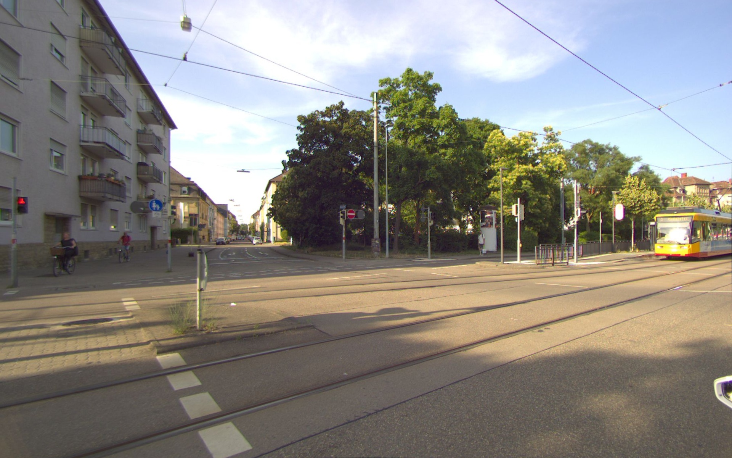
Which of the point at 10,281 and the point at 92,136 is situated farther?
the point at 92,136

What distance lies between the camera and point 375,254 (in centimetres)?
2481

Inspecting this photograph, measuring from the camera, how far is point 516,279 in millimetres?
11729

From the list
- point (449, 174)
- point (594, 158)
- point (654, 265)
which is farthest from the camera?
point (594, 158)

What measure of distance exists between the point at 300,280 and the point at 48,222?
16.1 metres

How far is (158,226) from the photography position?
144 feet

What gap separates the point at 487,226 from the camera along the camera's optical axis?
33104mm

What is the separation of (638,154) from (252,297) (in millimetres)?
54902

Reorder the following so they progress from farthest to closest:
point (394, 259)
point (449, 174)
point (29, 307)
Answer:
point (449, 174)
point (394, 259)
point (29, 307)

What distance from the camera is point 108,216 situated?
92.5 ft

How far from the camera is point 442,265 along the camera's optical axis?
55.7 ft

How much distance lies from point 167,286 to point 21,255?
37.3 feet

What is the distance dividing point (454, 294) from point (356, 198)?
2264 centimetres

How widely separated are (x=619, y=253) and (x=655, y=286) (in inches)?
603

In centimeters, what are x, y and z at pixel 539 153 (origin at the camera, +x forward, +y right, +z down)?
(3821, 1736, -766)

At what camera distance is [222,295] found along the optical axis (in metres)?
9.03

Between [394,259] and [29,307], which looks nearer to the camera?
[29,307]

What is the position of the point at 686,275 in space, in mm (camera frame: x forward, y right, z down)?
(13020, 11037, 1447)

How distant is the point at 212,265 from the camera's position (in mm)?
20553

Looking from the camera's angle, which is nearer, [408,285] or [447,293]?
[447,293]

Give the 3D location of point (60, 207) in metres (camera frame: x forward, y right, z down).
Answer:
(20.54, -16.86, -1.29)

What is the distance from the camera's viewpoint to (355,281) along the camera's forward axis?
1164 centimetres

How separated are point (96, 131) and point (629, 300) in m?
27.6
